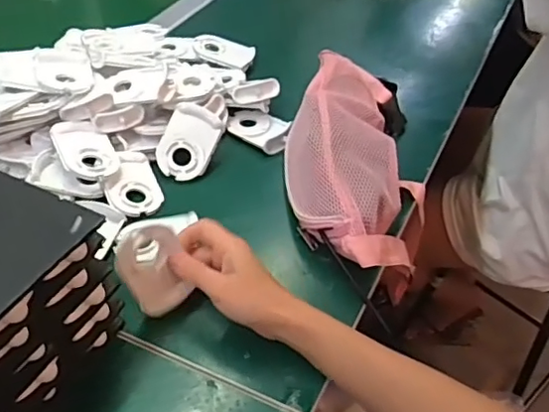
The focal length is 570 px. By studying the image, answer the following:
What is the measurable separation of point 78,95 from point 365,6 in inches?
25.08

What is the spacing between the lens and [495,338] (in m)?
1.379

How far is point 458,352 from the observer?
136.9cm

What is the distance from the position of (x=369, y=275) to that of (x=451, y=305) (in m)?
0.888

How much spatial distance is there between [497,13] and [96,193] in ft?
2.510

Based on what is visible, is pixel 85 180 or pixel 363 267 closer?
pixel 363 267

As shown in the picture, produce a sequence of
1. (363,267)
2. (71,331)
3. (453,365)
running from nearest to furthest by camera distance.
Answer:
(71,331) → (363,267) → (453,365)

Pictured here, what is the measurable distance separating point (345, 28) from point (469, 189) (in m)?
0.388

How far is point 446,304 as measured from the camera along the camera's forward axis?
1.360m

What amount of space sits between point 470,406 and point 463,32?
0.794 m

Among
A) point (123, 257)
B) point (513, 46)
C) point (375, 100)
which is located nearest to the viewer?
point (123, 257)

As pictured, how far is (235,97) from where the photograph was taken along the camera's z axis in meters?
0.738

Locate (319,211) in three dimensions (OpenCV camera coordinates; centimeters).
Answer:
(4.6, 0.8, 59.3)

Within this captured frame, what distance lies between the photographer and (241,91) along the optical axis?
2.414ft

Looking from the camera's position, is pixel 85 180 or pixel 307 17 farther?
pixel 307 17

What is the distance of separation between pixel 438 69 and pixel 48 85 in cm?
60.8

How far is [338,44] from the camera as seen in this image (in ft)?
3.821

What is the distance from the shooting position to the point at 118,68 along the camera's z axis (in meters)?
0.714

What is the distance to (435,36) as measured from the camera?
108.5cm

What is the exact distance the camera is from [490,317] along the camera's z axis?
137.9 cm

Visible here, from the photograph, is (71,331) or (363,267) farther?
(363,267)

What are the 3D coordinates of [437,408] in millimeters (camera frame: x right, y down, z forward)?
(124, 154, 418)

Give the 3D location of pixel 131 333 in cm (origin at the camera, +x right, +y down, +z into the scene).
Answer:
(-12.8, 11.5, 51.1)
